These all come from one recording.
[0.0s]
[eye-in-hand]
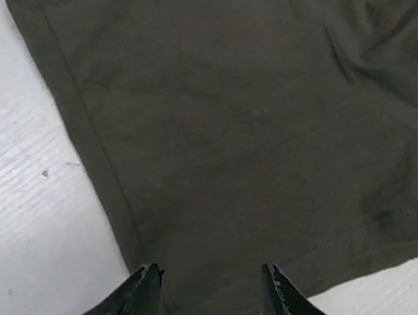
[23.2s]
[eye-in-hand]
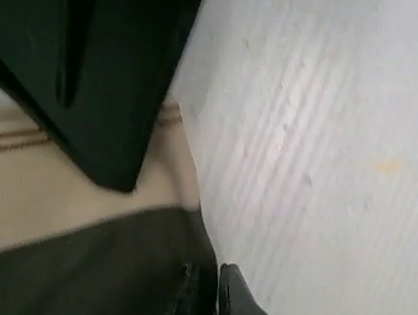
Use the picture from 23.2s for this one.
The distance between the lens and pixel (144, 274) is 0.159 m.
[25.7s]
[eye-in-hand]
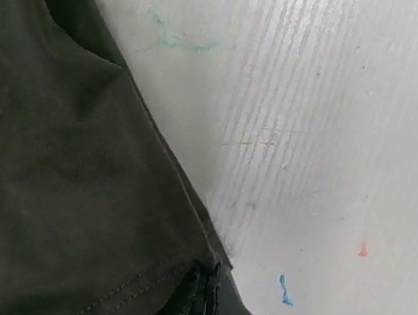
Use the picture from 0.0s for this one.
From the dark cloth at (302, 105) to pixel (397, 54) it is 0.058 m.
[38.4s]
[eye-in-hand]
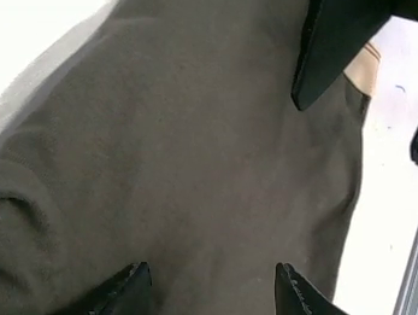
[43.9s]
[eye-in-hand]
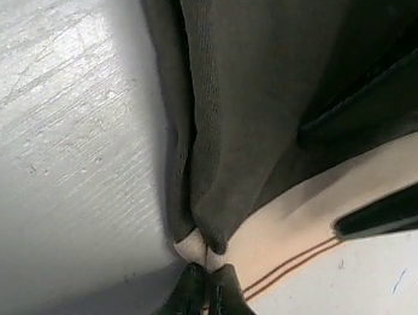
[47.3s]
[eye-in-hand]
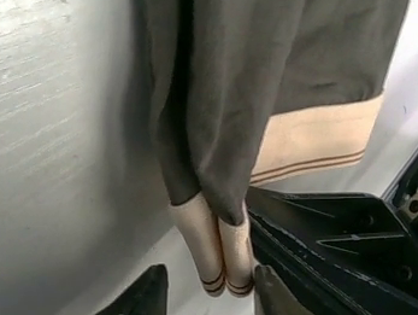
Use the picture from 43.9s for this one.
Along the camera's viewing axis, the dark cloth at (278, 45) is 0.138 m out.
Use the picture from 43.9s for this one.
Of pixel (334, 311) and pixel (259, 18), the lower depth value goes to pixel (259, 18).
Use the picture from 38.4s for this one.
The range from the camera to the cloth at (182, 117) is 0.161 m.
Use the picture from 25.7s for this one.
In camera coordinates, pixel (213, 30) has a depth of 0.155 m.
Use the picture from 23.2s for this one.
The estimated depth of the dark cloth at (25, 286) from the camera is 0.152 m.
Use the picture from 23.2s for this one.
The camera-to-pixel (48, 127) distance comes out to 0.128 m.
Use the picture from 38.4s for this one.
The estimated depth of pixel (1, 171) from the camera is 0.109 m.
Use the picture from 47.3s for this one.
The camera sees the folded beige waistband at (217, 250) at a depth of 0.151 m.
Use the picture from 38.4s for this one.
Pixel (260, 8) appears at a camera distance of 0.199 m.
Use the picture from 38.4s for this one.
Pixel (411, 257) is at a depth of 0.410 m.
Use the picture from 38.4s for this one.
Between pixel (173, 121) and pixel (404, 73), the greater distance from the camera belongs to pixel (404, 73).
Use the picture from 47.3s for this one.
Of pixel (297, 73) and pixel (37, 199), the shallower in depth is pixel (37, 199).
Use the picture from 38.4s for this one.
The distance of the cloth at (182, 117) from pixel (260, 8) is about 0.069 m.
